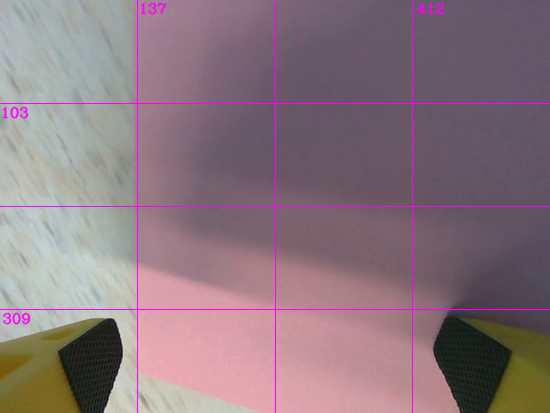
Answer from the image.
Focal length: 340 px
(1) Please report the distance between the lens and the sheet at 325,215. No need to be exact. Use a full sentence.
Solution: The z-distance from the camera to the sheet at 325,215 is 0.09 m.
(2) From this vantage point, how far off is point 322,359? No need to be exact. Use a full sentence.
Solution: Measured from the camera, point 322,359 is 0.10 m away.
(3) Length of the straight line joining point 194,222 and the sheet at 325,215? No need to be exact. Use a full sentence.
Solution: The Euclidean distance from point 194,222 to the sheet at 325,215 measures 0.04 m.
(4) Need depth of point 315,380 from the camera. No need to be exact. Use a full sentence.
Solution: Relative to the camera, point 315,380 sits at a depth of 0.11 m.
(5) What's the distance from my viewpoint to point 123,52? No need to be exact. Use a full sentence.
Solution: The range from the camera to point 123,52 is 0.10 m.
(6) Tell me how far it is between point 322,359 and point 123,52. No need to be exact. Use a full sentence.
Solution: Measured in 3D, the distance from point 322,359 to point 123,52 is 0.11 m.
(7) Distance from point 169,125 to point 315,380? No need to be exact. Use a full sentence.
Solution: Between point 315,380 and point 169,125, the distance is 0.09 m.
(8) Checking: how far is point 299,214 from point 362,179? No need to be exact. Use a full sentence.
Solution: The estimated distance from point 362,179 to point 299,214 is 0.02 m.
